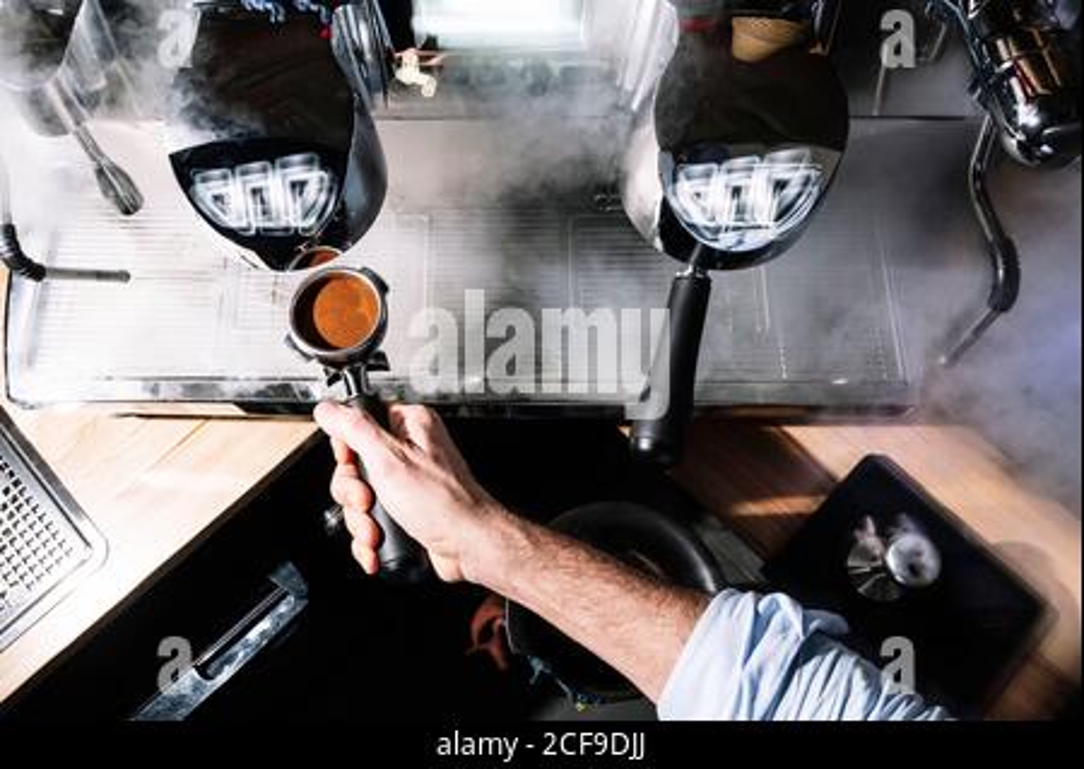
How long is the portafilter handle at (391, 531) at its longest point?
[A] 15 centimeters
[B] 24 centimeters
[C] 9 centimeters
A

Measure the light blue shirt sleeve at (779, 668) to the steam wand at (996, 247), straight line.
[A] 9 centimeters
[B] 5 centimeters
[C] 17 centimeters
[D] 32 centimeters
D

